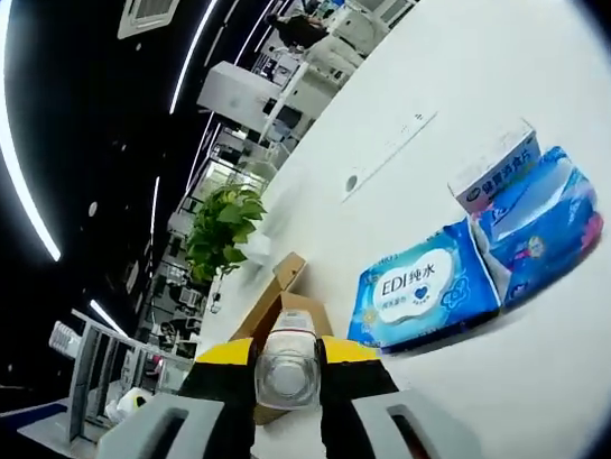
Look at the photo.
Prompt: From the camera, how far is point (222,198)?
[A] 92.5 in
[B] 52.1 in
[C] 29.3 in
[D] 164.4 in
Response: [C] 29.3 in

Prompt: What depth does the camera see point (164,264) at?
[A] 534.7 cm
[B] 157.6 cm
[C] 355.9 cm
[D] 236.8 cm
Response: [A] 534.7 cm

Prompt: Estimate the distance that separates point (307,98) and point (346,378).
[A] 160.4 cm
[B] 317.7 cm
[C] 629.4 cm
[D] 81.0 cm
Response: [B] 317.7 cm

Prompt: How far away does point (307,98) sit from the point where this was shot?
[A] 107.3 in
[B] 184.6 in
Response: [A] 107.3 in

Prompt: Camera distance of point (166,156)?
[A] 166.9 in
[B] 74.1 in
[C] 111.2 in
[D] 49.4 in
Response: [A] 166.9 in

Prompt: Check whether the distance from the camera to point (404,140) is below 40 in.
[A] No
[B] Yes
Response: [B] Yes

